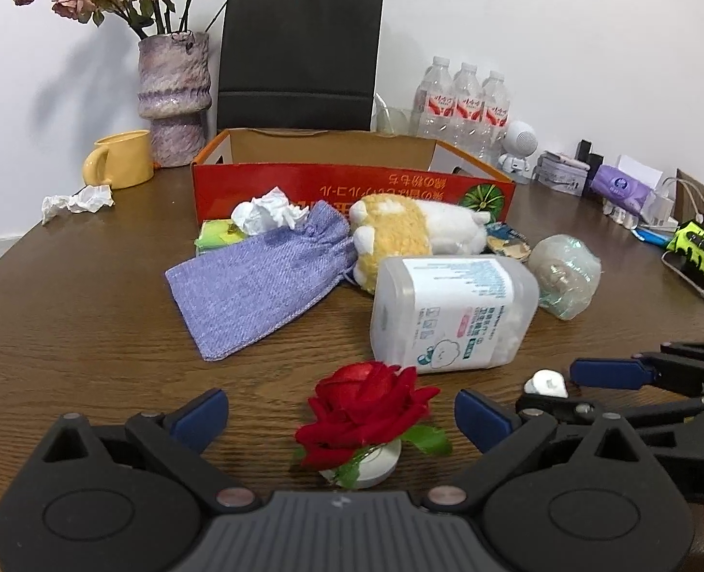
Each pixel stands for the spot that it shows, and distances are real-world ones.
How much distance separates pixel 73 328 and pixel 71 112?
653mm

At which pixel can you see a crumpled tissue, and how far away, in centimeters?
(76, 204), 36.5 centimeters

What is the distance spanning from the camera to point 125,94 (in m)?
0.546

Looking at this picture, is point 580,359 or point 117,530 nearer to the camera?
point 117,530

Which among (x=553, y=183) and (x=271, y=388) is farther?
(x=553, y=183)

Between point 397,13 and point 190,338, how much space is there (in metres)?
0.682

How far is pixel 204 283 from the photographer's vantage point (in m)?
0.229

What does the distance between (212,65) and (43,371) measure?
60.9 centimetres

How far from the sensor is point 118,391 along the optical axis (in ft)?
0.550

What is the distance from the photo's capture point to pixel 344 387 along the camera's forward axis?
136 mm

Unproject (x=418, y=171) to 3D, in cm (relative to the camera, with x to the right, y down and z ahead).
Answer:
(6.3, -10.9, 32.8)

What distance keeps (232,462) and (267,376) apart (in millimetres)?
58

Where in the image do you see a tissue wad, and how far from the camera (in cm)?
(270, 211), 25.1 cm

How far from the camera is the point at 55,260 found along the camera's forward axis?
276 millimetres

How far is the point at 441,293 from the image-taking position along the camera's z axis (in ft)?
0.558

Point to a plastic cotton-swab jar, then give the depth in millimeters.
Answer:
(451, 313), 174 millimeters

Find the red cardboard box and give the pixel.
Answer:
(354, 192)

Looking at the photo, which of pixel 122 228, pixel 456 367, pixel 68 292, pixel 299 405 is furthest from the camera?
pixel 122 228

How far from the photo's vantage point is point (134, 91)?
54.8 cm

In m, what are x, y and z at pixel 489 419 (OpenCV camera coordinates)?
(0.048, 0.045, 0.112)

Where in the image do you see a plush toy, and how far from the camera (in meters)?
[412,230], 0.251 meters

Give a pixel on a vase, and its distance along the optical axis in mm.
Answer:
(175, 95), 476 mm

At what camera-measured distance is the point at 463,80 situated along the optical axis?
0.609 metres
